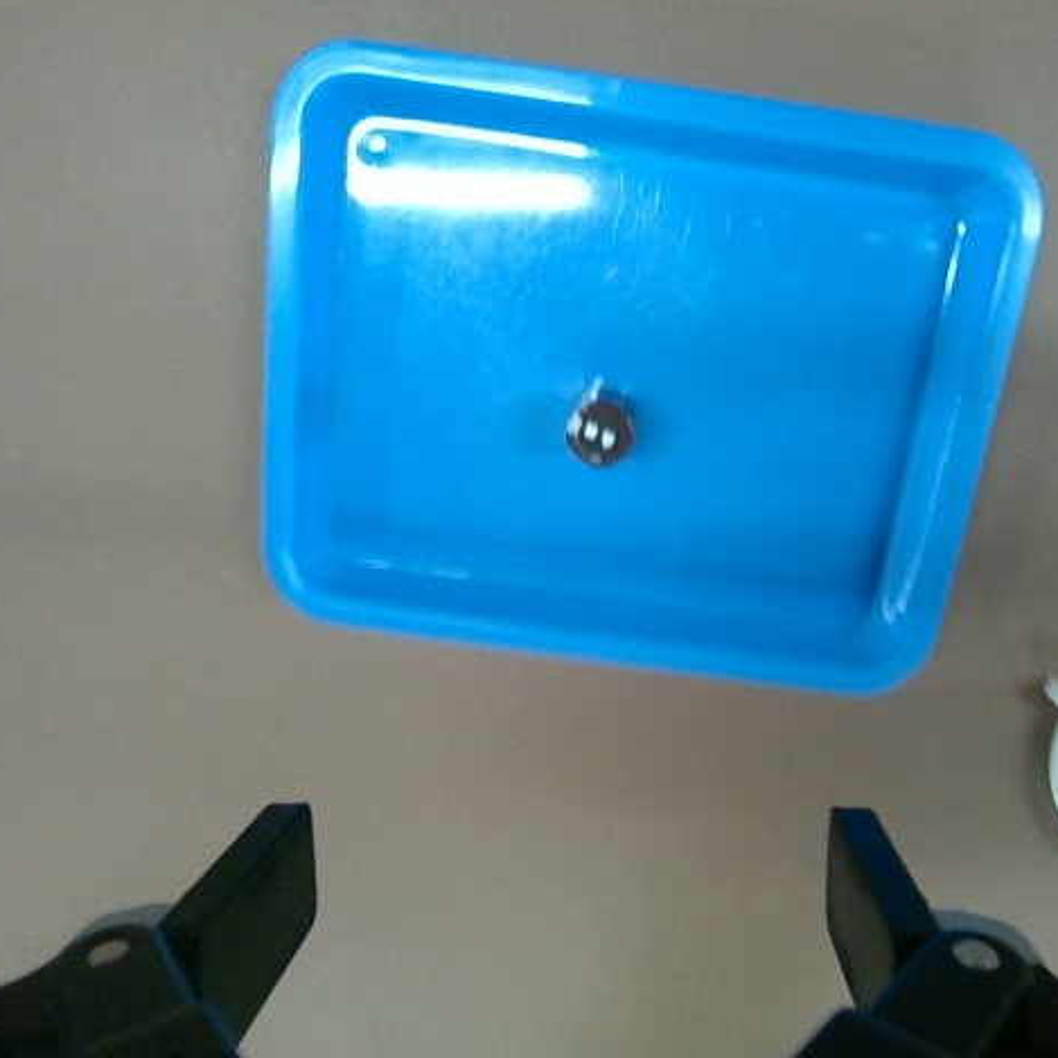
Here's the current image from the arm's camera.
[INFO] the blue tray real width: 33.3 centimeters
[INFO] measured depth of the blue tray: 40.8 centimeters
